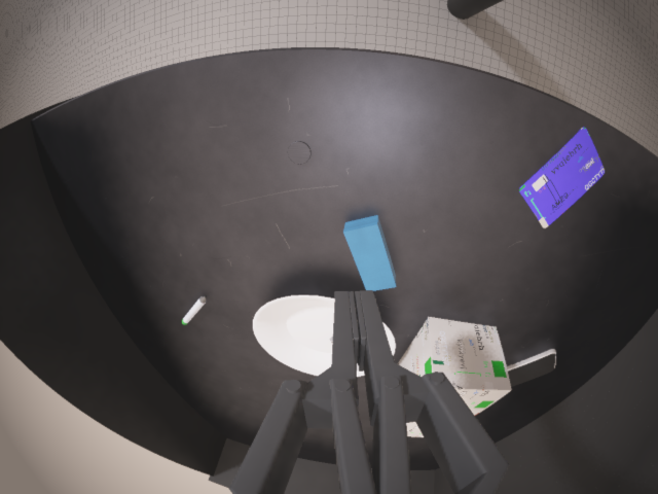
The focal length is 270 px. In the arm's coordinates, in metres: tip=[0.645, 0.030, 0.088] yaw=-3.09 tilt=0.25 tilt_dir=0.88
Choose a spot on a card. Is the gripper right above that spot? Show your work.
Card: pixel (563, 178)
Going straight down, the gripper lands at: (366, 205)
Offset right in the image ~ 0.171 m
Offset up in the image ~ 0.048 m
Image right, in the arm's axes = (cos(yaw), sin(yaw)) = (cos(-3.09), sin(-3.09)) = (-0.999, -0.052)
Image up, in the arm's axes = (-sin(yaw), cos(yaw)) = (0.052, -0.999)
Move = offset right * image right + offset up * image up = 0.171 * (-0.999, -0.052) + 0.048 * (0.052, -0.999) = (-0.168, -0.057) m
Goal = tip + move = (0.645, 0.030) + (-0.168, -0.057) = (0.477, -0.027) m
Distance to move = sqrt((-0.168)**2 + (-0.057)**2) = 0.177 m
Lined up (within 0.02 m)? 0.177 >= 0.02, so no
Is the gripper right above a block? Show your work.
Block: pixel (370, 253)
Going straight down, the gripper lands at: (366, 205)
Offset right in the image ~ 0.007 m
Offset up in the image ~ -0.036 m
Image right, in the arm's axes = (cos(yaw), sin(yaw)) = (cos(-3.09), sin(-3.09)) = (-0.999, -0.052)
Image up, in the arm's axes = (-sin(yaw), cos(yaw)) = (0.052, -0.999)
Move = offset right * image right + offset up * image up = 0.007 * (-0.999, -0.052) + (-0.036) * (0.052, -0.999) = (-0.009, 0.036) m
Goal = tip + move = (0.645, 0.030) + (-0.009, 0.036) = (0.636, 0.066) m
Distance to move = sqrt((-0.009)**2 + 0.036**2) = 0.037 m
Lined up (within 0.02 m)? 0.037 >= 0.02, so no
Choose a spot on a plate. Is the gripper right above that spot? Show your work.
Plate: pixel (300, 331)
Going straight down, the gripper lands at: (366, 205)
Offset right in the image ~ -0.068 m
Offset up in the image ~ -0.178 m
Image right, in the arm's axes = (cos(yaw), sin(yaw)) = (cos(-3.09), sin(-3.09)) = (-0.999, -0.052)
Image up, in the arm's axes = (-sin(yaw), cos(yaw)) = (0.052, -0.999)
Move = offset right * image right + offset up * image up = -0.068 * (-0.999, -0.052) + (-0.178) * (0.052, -0.999) = (0.059, 0.181) m
Goal = tip + move = (0.645, 0.030) + (0.059, 0.181) = (0.704, 0.211) m
Distance to move = sqrt(0.059**2 + 0.181**2) = 0.190 m
Lined up (within 0.02 m)? 0.190 >= 0.02, so no
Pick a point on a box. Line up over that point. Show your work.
Box: pixel (460, 361)
Going straight down, the gripper lands at: (366, 205)
Offset right in the image ~ 0.111 m
Offset up in the image ~ -0.134 m
Image right, in the arm's axes = (cos(yaw), sin(yaw)) = (cos(-3.09), sin(-3.09)) = (-0.999, -0.052)
Image up, in the arm's axes = (-sin(yaw), cos(yaw)) = (0.052, -0.999)
Move = offset right * image right + offset up * image up = 0.111 * (-0.999, -0.052) + (-0.134) * (0.052, -0.999) = (-0.118, 0.128) m
Goal = tip + move = (0.645, 0.030) + (-0.118, 0.128) = (0.527, 0.158) m
Distance to move = sqrt((-0.118)**2 + 0.128**2) = 0.174 m
Lined up before moving (within 0.02 m)? 0.174 >= 0.02, so no
